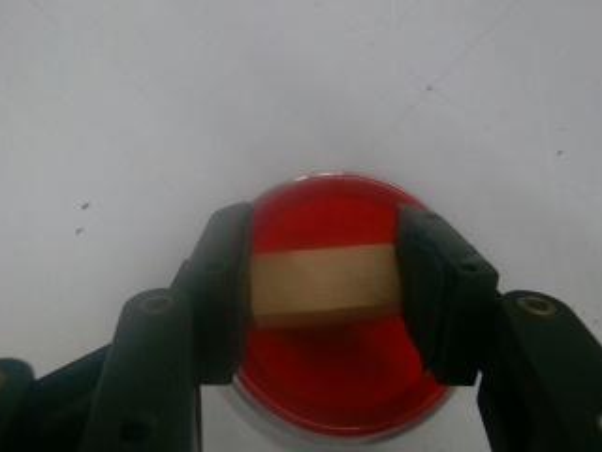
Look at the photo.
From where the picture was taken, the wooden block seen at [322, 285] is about 0.086 m away.
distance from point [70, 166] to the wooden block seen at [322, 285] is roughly 0.111 m
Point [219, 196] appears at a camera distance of 0.143 m.
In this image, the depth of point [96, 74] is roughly 0.157 m.
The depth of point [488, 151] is 0.151 m.
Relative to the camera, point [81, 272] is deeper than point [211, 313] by 0.060 m.
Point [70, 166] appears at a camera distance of 0.145 m.
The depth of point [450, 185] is 0.147 m.
